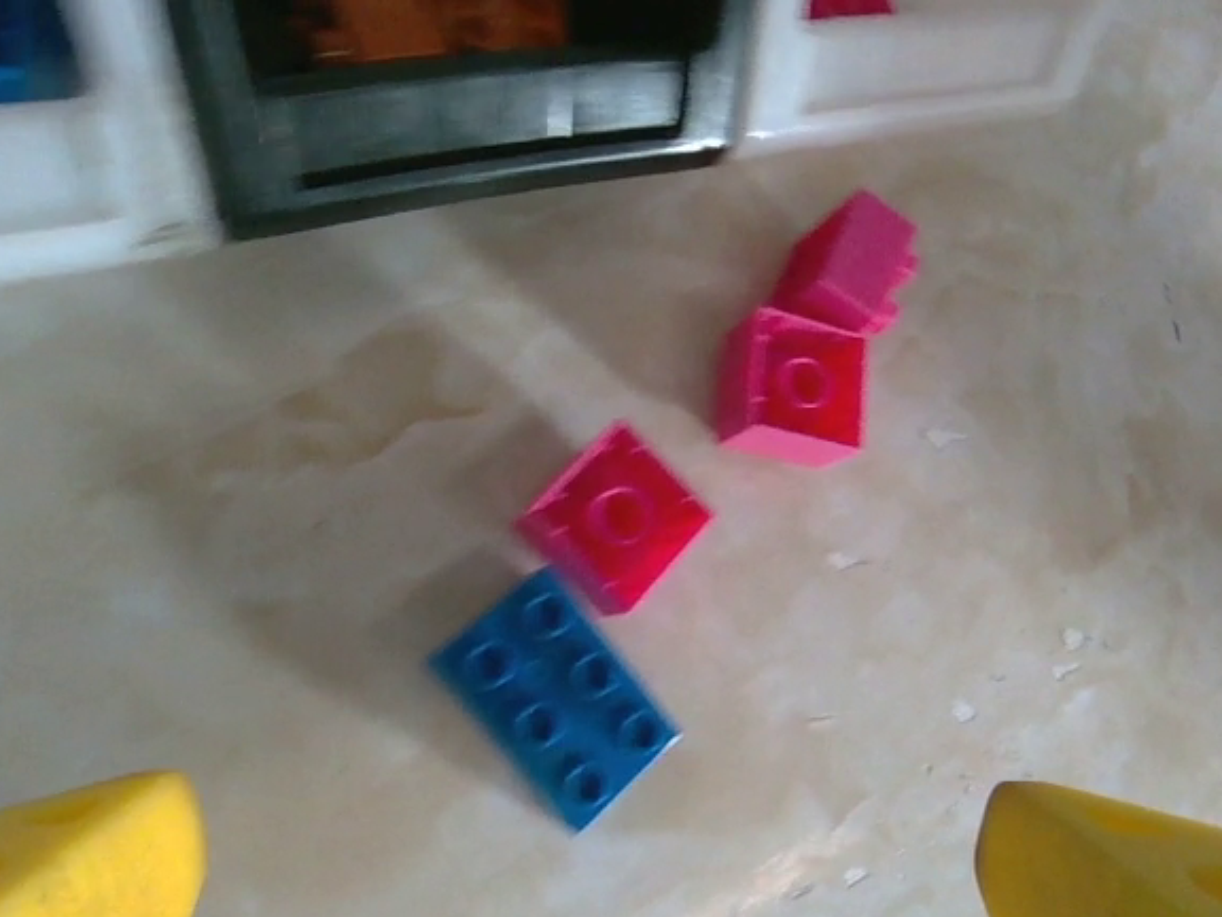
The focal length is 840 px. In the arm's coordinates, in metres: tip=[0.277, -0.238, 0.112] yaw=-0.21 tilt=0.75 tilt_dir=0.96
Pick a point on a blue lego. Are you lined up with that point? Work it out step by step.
Blue lego: pixel (552, 697)
Going straight down, the gripper lands at: (439, 762)
Gap right in the picture ≈ 0.019 m
Gap up in the picture ≈ 0.014 m
Picture right, in the arm's axes = (cos(yaw), sin(yaw)) = (cos(-0.21), sin(-0.21)) = (0.978, -0.208)
Picture up, in the arm's axes = (-sin(yaw), cos(yaw)) = (0.208, 0.978)
Move = gap right × picture right + gap up × picture up = 0.019 × (0.978, -0.208) + 0.014 × (0.208, 0.978) = (0.021, 0.010) m
Target = tip + move = (0.277, -0.238) + (0.021, 0.010) = (0.298, -0.228) m
Distance to move = √(0.021² + 0.010²) = 0.023 m
Lined up (within 0.02 m)? 0.023 ≥ 0.02, so no
